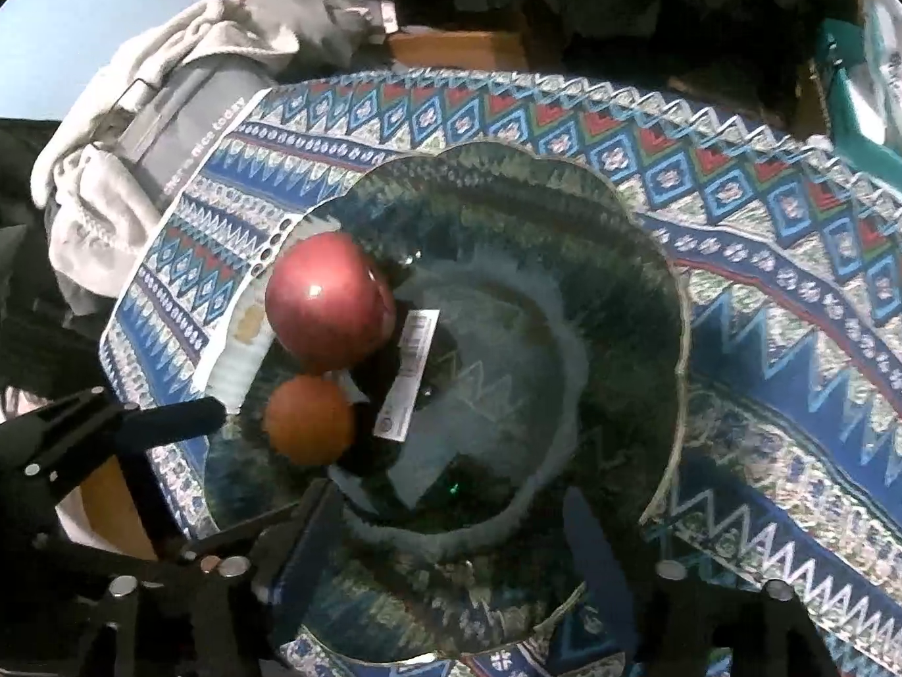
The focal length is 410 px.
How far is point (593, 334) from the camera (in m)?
0.170
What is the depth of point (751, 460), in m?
0.123
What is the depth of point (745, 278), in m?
0.140
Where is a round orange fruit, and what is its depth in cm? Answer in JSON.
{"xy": [309, 421], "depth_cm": 19.1}
